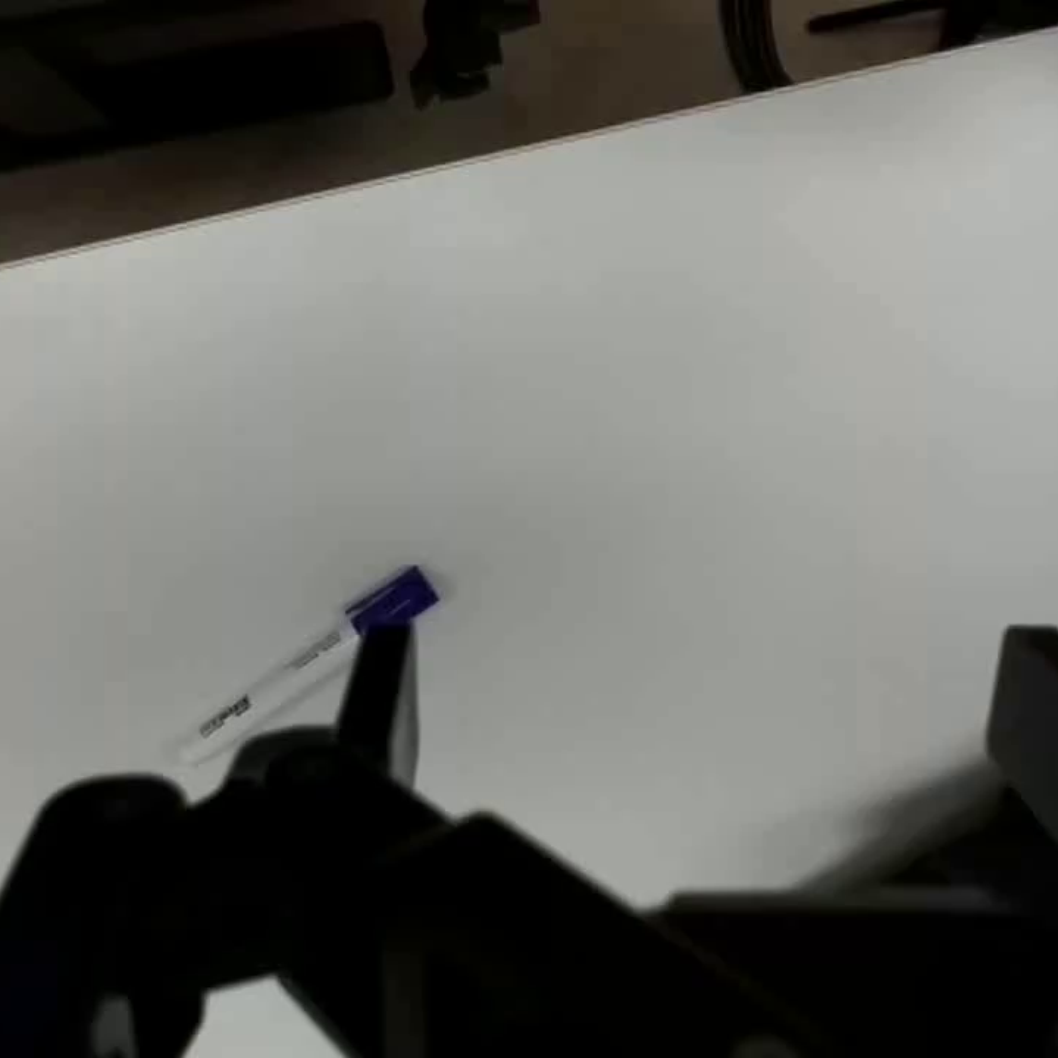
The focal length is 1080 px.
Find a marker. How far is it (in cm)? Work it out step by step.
Position in the image: (403, 597)
Endpoints: (180, 754), (427, 579)
Size in pixels = sqrt((427 - 180)**2 + (754 - 579)**2) = 303 px
Actual size ~ 13.5 cm
Depth = focal length * actual size / size in pixels = 1080 * 13.5 / 303 = 48.1 cm
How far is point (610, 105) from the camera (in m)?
1.19
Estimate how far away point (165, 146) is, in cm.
111.8
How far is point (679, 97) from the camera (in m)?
1.20
